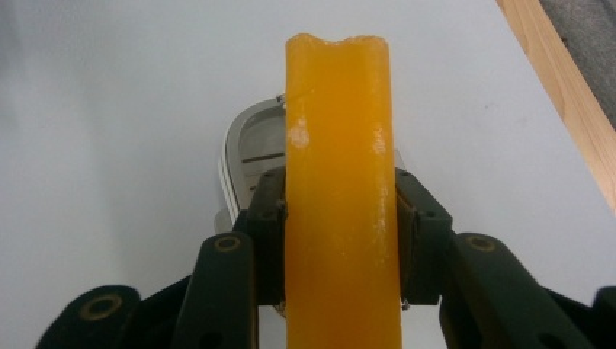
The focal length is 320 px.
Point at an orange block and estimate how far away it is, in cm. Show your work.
Location: (337, 131)
Edges: (285, 192), (394, 190)
Apparent span = √((394 - 285)² + (192 - 190)²) = 109 px
Real span ≈ 2.8 cm
Distance = focal length · real span / apparent span = 320 · 2.8 / 109 = 8.2 cm
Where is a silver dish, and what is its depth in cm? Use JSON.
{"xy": [250, 154], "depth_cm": 16.8}
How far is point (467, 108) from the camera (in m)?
0.24
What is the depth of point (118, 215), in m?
0.20
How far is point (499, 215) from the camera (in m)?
0.22
